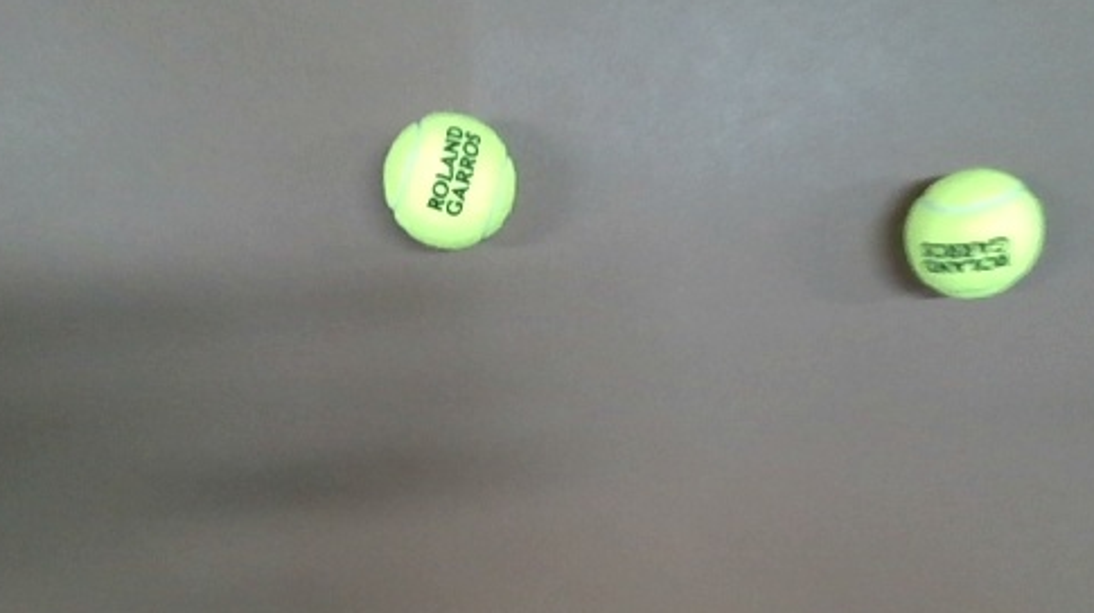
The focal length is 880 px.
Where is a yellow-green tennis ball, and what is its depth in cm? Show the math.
Location: (975, 226)
Opposite edges: (974, 167), (974, 298)
Size in pixels = 298 - 167 = 131 px
Physical size ~ 6.9 cm
Distance = focal length * physical size / size in pixels = 880 * 6.9 / 131 = 46.4 cm
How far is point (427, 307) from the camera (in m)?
0.51
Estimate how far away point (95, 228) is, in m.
0.49
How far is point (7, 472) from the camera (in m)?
0.52
